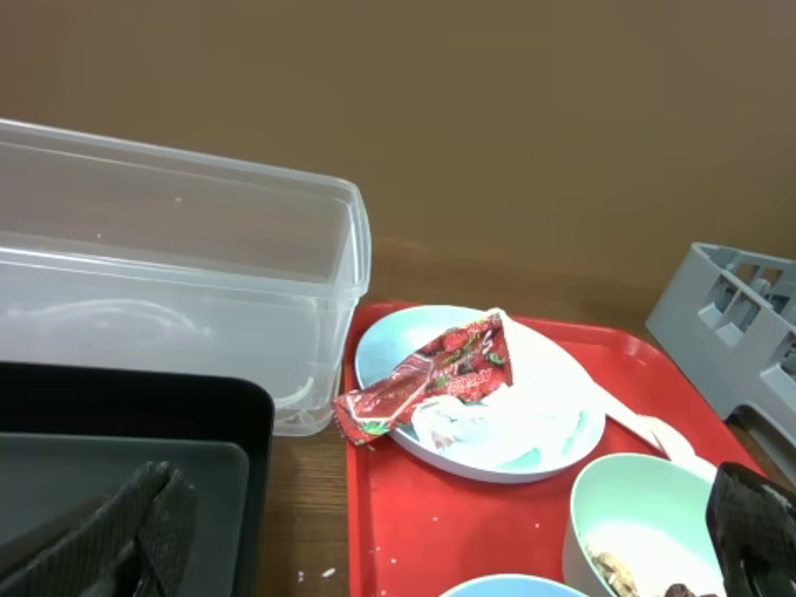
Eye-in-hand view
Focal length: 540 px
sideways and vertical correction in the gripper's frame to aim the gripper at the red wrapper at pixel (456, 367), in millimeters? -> right 3, down 123
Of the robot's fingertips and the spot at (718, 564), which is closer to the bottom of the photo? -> the spot at (718, 564)
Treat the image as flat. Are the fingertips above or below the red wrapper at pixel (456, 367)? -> below
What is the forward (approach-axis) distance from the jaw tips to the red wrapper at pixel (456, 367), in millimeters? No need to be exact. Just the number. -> 228
